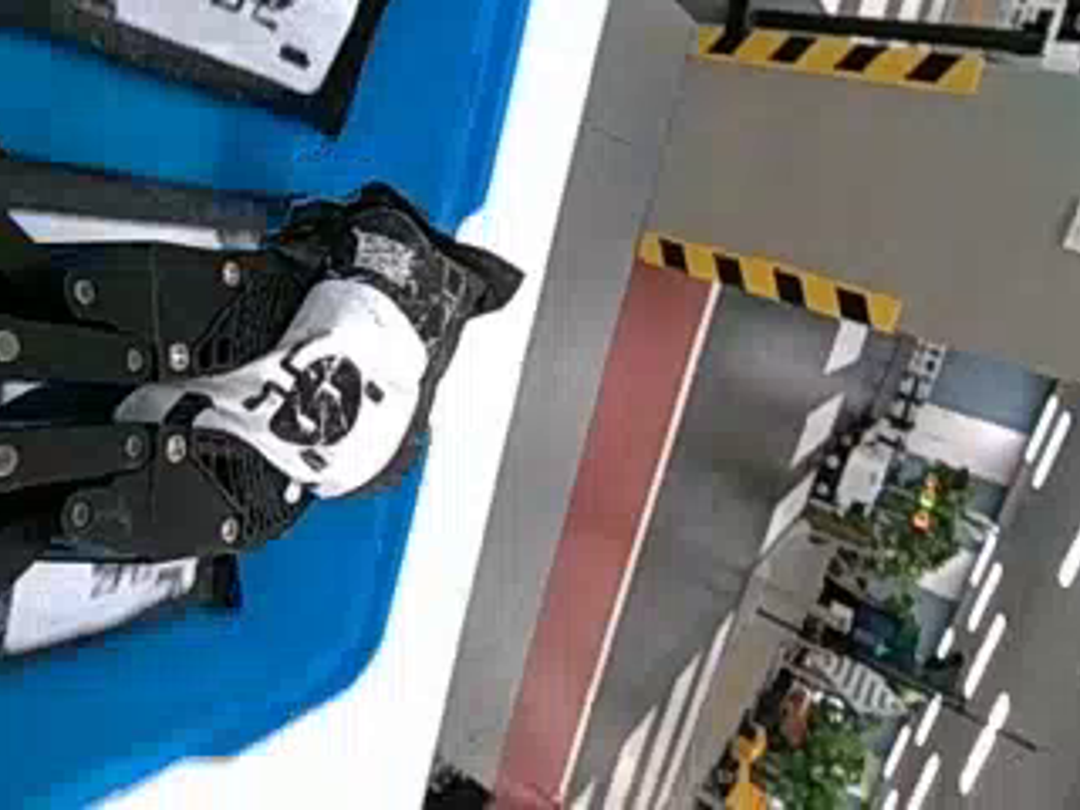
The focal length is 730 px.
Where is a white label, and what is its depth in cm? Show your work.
Pixel: (75, 599)
Edges: (10, 613), (194, 567)
Apparent size = √((194 − 10)² + (613 − 567)²) = 190 px
Physical size ≈ 6.0 cm
Distance from the camera = focal length × physical size / apparent size = 730 × 6.0 / 190 = 23.1 cm
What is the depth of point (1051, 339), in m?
1.805
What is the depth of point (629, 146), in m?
2.077
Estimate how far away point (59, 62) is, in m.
0.206
